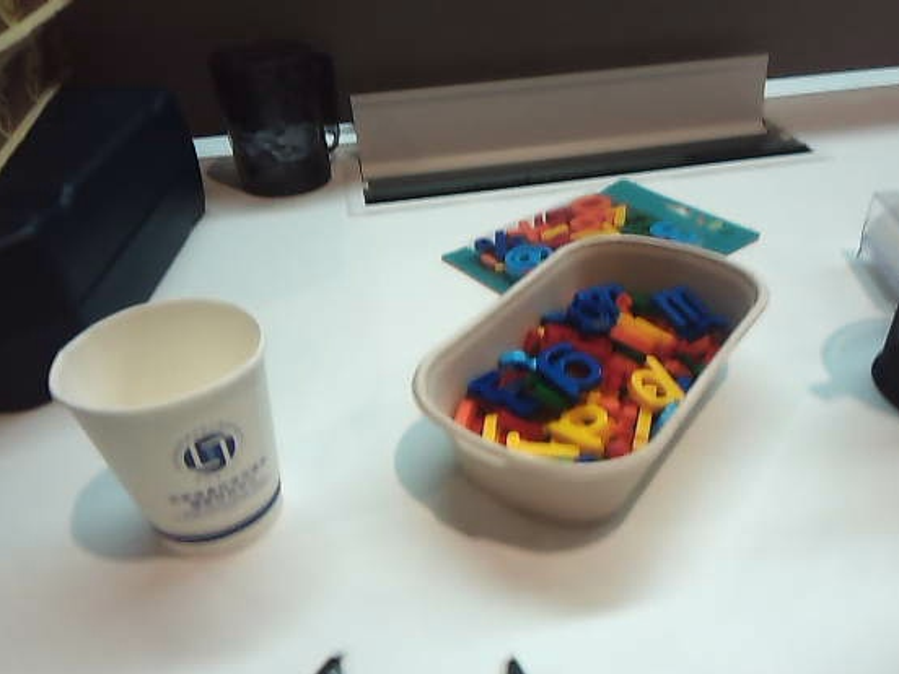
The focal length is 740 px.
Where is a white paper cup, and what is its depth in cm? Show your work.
Location: (163, 383)
Edge pixels: (149, 303), (178, 549)
Size in pixels = √((178 − 149)² + (549 − 303)²) = 248 px
True size ≈ 10.0 cm
Distance = focal length × true size ÷ size in pixels = 740 × 10.0 ÷ 248 = 29.8 cm
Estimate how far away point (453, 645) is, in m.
0.27
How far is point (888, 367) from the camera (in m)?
0.37
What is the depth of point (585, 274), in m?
0.41
